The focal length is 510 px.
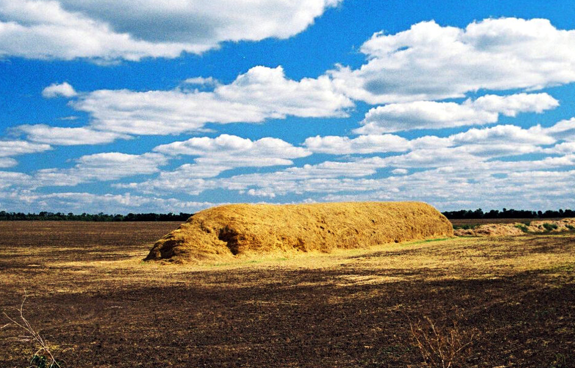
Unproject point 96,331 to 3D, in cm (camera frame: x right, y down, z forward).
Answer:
(-439, 339, 1218)

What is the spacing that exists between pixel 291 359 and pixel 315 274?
12.8 meters

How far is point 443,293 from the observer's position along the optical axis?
15.1 metres

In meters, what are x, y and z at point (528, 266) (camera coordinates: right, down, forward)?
(9.98, 3.45, 20.90)

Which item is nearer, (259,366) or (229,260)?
(259,366)

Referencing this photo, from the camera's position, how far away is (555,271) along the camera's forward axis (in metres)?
18.8

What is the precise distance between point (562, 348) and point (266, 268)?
55.6ft

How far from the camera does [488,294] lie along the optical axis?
14591 millimetres

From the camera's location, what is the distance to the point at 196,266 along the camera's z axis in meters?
26.3

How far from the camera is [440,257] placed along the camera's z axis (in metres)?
27.0

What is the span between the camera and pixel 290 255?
102 feet

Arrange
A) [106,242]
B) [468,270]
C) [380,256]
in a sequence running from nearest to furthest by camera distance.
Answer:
1. [468,270]
2. [380,256]
3. [106,242]

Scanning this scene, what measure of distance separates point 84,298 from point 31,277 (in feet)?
22.3

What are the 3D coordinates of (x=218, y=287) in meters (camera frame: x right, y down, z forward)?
(-2.47, 3.69, 18.63)

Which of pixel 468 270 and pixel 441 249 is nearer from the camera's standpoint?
pixel 468 270

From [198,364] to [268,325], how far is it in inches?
119

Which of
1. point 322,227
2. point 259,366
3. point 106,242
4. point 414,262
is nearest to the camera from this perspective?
point 259,366

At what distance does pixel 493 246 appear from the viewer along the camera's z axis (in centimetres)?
3327

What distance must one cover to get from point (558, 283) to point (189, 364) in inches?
487

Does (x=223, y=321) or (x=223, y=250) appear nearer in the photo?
(x=223, y=321)

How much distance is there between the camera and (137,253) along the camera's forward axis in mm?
33088

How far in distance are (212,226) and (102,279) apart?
29.5ft

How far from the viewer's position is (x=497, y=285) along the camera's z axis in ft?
53.4
